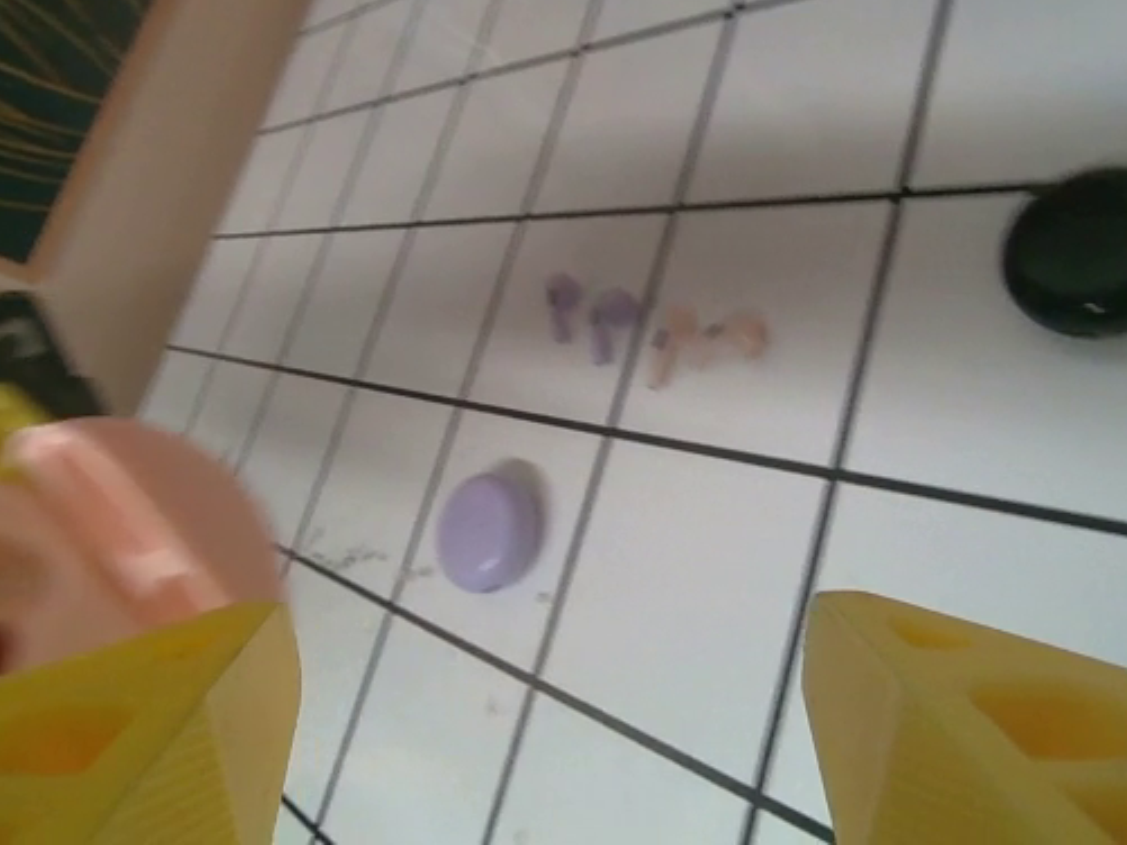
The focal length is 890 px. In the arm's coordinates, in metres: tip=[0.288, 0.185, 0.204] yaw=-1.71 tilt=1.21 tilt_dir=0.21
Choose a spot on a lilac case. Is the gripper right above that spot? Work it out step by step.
Lilac case: at (491, 524)
Spot straight below the gripper: (1098, 800)
Offset right in the picture ~ -0.183 m
Offset up in the picture ~ 0.114 m
Picture right, in the arm's axes = (cos(yaw), sin(yaw)) = (cos(-1.71), sin(-1.71)) = (-0.139, -0.990)
Picture up, in the arm's axes = (-sin(yaw), cos(yaw)) = (0.990, -0.139)
Move = offset right * picture right + offset up * picture up = -0.183 * (-0.139, -0.990) + 0.114 * (0.990, -0.139) = (0.138, 0.165) m
Goal = tip + move = (0.288, 0.185) + (0.138, 0.165) = (0.426, 0.350) m
Distance to move = sqrt(0.138**2 + 0.165**2) = 0.215 m
Lined up (within 0.02 m)? 0.215 >= 0.02, so no
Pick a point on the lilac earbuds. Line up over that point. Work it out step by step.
Lilac earbuds: at (565, 295)
Spot straight below the gripper: (1098, 800)
Offset right in the picture ~ -0.146 m
Offset up in the picture ~ 0.215 m
Picture right, in the arm's axes = (cos(yaw), sin(yaw)) = (cos(-1.71), sin(-1.71)) = (-0.139, -0.990)
Picture up, in the arm's axes = (-sin(yaw), cos(yaw)) = (0.990, -0.139)
Move = offset right * picture right + offset up * picture up = -0.146 * (-0.139, -0.990) + 0.215 * (0.990, -0.139) = (0.233, 0.115) m
Goal = tip + move = (0.288, 0.185) + (0.233, 0.115) = (0.521, 0.300) m
Distance to move = sqrt(0.233**2 + 0.115**2) = 0.260 m
Lined up before moving (within 0.02 m)? 0.260 >= 0.02, so no
